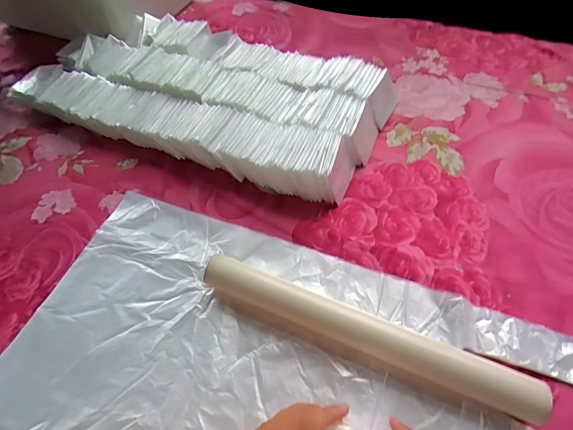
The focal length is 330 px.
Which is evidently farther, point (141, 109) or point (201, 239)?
point (141, 109)

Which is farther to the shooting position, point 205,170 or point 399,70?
point 399,70

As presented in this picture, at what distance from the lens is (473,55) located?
63.7cm

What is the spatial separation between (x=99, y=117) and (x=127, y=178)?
0.115 m

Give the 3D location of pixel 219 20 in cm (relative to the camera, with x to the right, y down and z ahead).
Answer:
(-15.1, -43.5, 73.5)

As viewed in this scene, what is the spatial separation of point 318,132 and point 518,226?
0.954ft

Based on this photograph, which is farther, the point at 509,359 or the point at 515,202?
the point at 515,202

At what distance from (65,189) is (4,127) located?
0.652 ft

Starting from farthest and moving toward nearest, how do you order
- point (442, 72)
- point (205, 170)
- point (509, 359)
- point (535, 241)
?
1. point (442, 72)
2. point (205, 170)
3. point (535, 241)
4. point (509, 359)

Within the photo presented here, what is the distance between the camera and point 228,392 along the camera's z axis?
34.7 centimetres

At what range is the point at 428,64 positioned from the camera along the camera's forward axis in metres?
0.629

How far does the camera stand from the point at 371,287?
40.3 centimetres

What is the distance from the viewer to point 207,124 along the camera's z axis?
0.504 metres

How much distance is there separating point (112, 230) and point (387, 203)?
1.264ft

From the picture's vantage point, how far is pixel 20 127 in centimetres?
56.5

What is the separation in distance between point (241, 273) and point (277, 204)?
133mm

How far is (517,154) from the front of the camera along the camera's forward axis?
1.672 ft

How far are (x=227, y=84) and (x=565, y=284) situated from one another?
1.777 feet

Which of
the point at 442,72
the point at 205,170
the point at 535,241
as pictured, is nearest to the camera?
the point at 535,241

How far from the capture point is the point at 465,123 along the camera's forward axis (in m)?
0.546

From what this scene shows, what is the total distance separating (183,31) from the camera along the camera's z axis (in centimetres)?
61.4

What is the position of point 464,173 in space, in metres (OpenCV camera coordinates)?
(0.262, -0.061, 0.494)

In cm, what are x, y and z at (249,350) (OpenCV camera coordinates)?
(-4.2, 15.2, 36.8)
